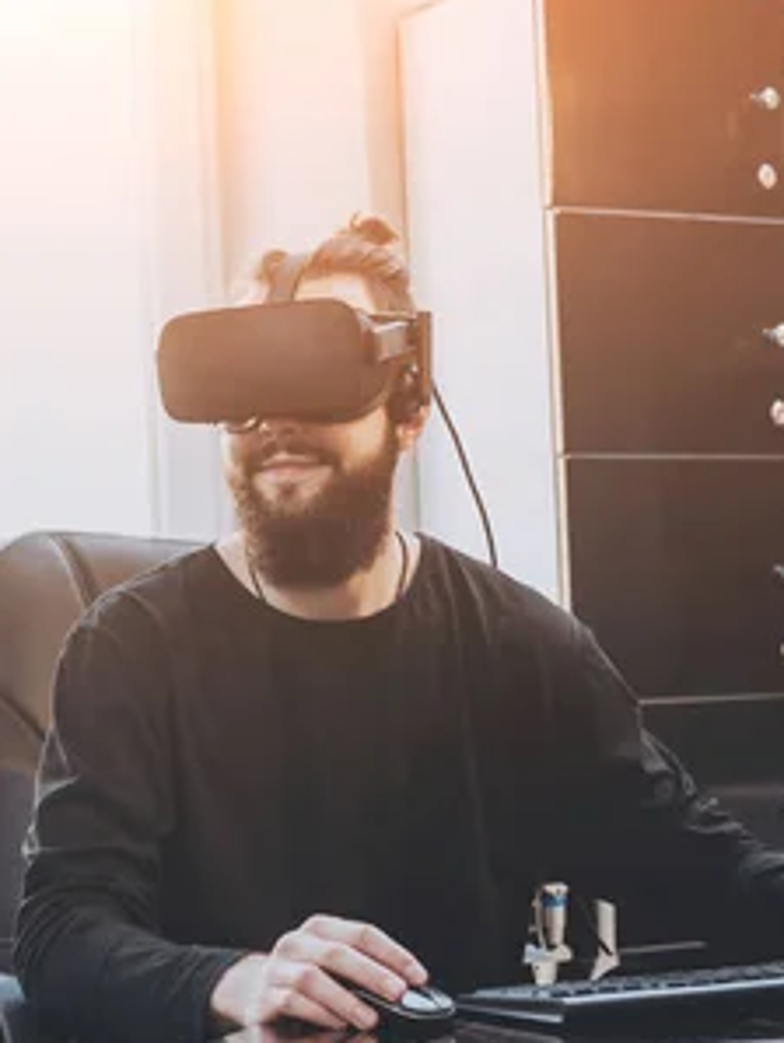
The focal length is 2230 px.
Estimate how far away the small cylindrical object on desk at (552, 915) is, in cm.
220.3
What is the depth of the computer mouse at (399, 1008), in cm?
133.3
